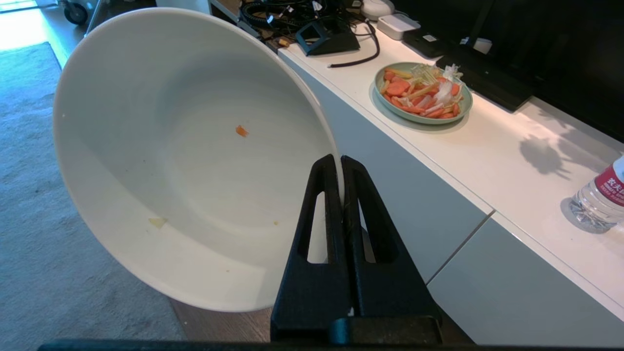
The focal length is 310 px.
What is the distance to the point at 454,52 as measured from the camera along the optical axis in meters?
0.748

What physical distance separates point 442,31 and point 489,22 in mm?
120

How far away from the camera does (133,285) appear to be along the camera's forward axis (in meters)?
0.757

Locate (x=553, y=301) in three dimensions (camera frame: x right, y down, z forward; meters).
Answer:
(0.356, 0.181, 0.454)

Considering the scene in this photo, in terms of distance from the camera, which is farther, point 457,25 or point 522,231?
point 457,25

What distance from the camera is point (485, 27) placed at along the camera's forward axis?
0.733 m

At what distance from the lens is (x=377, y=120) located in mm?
599

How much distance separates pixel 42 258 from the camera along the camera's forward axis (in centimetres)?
78.2

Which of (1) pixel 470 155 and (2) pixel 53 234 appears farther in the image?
(2) pixel 53 234

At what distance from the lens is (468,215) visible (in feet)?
1.669

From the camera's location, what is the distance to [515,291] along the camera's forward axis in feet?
1.639

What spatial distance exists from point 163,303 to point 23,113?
0.951 meters

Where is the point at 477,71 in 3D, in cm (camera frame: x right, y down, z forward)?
(37.9, -24.0, 70.2)

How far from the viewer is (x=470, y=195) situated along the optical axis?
50.2cm

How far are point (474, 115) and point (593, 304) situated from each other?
37.2cm

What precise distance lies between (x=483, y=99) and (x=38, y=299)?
1.099 m
